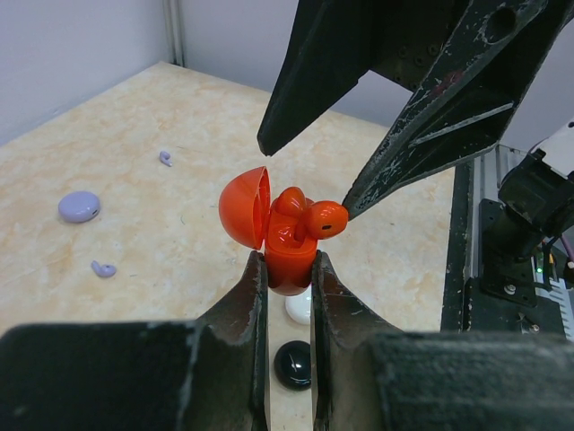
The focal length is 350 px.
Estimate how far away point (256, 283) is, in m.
0.108
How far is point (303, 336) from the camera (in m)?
0.387
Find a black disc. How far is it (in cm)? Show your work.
Position in the image: (291, 363)
Edges: (292, 341), (292, 389)
Size in the image = 389 − 341 = 48 px
Actual size ≈ 4.5 cm
Distance from the camera = focal length × actual size / size in the image = 350 × 4.5 / 48 = 32.8 cm
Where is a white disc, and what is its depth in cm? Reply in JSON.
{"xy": [298, 305], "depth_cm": 39.2}
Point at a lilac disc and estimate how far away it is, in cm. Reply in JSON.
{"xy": [78, 206], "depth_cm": 45.9}
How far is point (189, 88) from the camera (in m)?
0.756
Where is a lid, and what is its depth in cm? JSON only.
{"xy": [246, 197], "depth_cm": 12.8}
